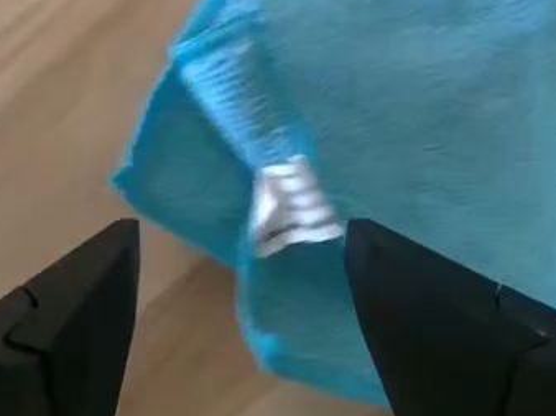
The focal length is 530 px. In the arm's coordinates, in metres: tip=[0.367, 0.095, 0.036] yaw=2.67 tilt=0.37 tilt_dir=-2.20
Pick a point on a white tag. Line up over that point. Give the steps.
White tag: pixel (290, 208)
Where the gripper would land: (232, 223)
Offset right in the image ≈ 0.012 m
Offset up in the image ≈ 0.006 m
Image right, in the arm's axes = (cos(yaw), sin(yaw)) = (cos(2.67), sin(2.67)) = (-0.891, 0.454)
Image up, in the arm's axes = (-sin(yaw), cos(yaw)) = (-0.454, -0.891)
Move = offset right × image right + offset up × image up = 0.012 × (-0.891, 0.454) + 0.006 × (-0.454, -0.891) = (-0.013, 0.000) m
Goal = tip + move = (0.367, 0.095) + (-0.013, 0.000) = (0.354, 0.095) m
Length of the move = √((-0.013)² + 0.000²) = 0.013 m
Lined up before the move (within 0.02 m)? 0.013 < 0.02, so yes
